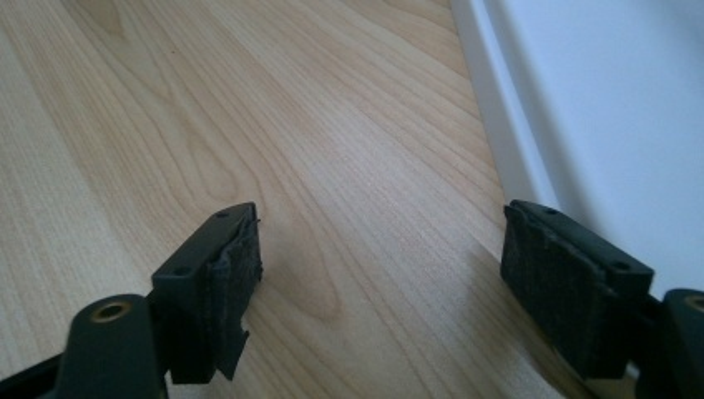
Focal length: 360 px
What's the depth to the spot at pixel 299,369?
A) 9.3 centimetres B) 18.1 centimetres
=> A
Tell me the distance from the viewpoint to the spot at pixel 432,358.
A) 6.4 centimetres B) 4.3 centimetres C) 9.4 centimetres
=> C
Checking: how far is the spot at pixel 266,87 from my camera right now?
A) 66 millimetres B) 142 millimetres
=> B
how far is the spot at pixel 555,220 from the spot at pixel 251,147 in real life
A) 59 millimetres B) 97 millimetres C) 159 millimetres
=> B
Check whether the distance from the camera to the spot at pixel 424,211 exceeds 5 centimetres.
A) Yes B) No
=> A
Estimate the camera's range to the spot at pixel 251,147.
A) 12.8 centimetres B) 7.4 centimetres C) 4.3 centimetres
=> A
